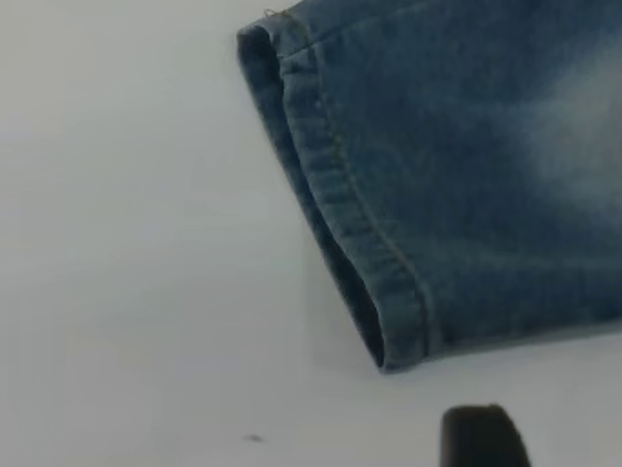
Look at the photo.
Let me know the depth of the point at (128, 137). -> 46 centimetres
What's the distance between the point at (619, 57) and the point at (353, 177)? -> 12 centimetres
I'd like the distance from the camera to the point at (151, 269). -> 43 centimetres
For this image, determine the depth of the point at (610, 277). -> 40 centimetres
